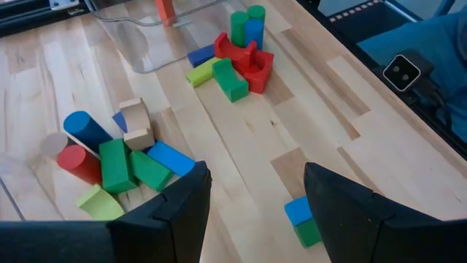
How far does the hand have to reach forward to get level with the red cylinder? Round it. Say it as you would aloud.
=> thirteen centimetres
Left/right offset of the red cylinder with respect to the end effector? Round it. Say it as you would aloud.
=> eighteen centimetres left
